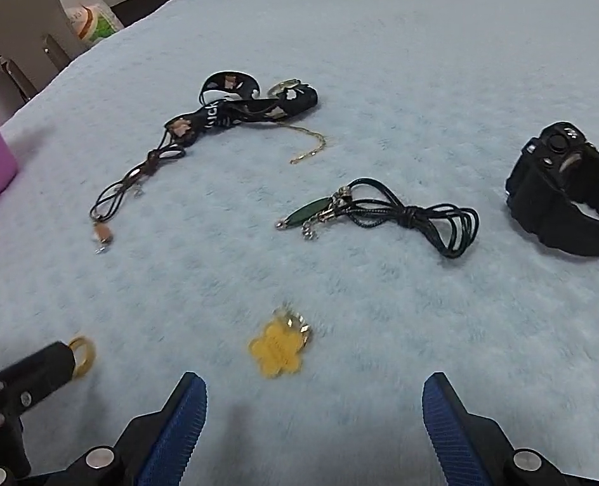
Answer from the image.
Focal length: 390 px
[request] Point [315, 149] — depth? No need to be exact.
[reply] 236 mm.
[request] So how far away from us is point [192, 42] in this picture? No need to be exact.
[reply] 495 mm.
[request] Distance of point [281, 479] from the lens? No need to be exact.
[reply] 115 mm.
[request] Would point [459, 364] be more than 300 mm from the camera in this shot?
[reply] No.
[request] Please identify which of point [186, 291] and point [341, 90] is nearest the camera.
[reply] Point [186, 291].
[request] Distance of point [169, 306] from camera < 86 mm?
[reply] No.
